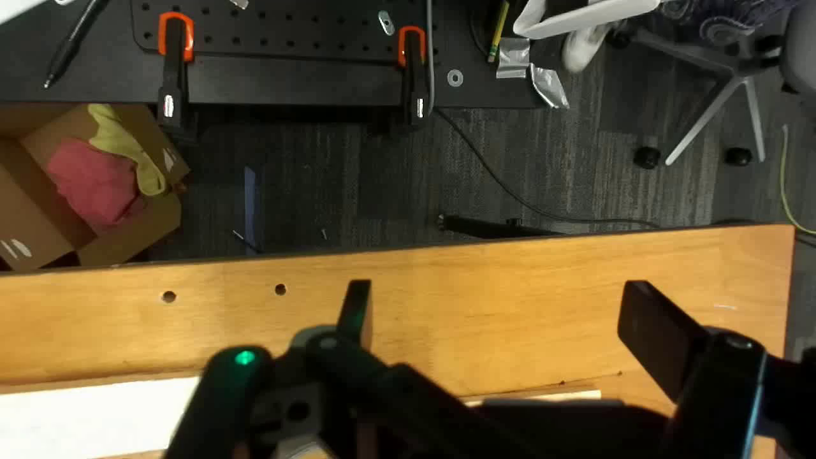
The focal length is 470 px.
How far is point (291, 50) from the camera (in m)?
0.463
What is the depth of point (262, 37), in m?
0.455
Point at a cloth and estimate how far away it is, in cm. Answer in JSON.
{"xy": [92, 176], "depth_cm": 104.7}
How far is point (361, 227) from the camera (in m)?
1.384
